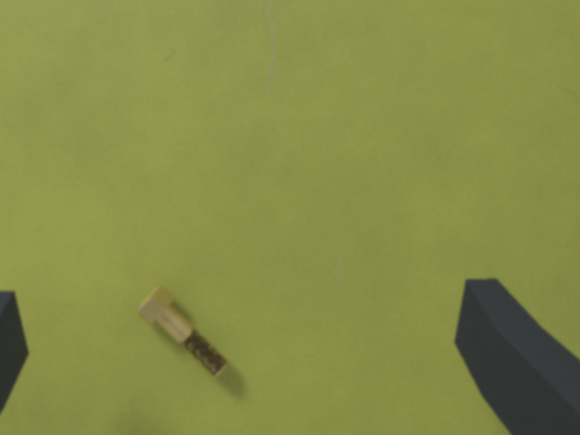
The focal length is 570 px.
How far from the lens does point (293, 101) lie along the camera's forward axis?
14.7 centimetres

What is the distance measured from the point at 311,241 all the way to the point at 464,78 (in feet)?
0.189

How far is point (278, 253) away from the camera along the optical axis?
0.505 ft

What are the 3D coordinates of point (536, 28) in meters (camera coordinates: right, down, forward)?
(0.061, -0.047, 0.145)

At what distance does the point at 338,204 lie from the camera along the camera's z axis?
152 millimetres

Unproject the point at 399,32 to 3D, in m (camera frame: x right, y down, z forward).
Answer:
(0.028, -0.047, 0.145)

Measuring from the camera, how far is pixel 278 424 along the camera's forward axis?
162 millimetres

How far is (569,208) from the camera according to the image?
0.499 ft

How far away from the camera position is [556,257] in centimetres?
15.4

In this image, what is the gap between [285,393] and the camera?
6.32 inches

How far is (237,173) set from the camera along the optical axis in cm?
15.0
